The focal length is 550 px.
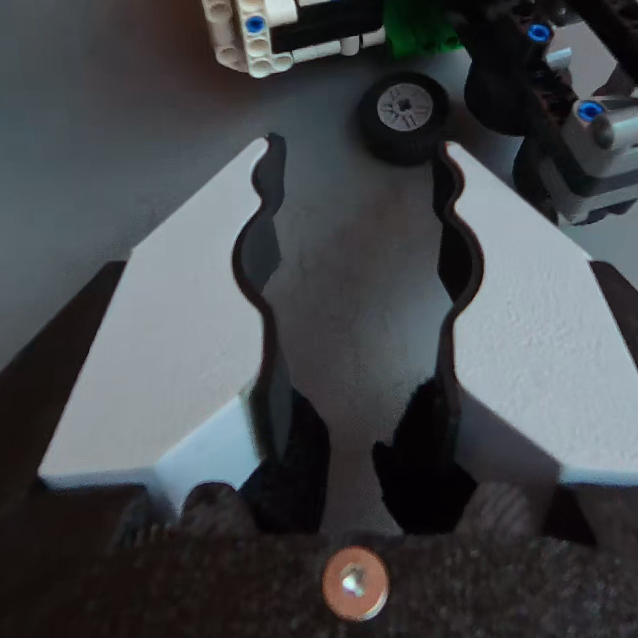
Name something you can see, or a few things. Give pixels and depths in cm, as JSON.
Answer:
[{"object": "loose wheel", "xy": [404, 115], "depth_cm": 16.4}]

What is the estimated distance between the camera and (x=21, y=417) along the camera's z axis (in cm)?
7.6

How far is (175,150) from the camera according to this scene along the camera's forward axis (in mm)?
194

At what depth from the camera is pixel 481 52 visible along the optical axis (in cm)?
13.3

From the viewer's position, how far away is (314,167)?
7.17 inches

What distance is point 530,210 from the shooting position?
0.328 ft

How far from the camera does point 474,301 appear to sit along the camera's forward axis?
84mm

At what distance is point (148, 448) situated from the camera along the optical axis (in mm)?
72
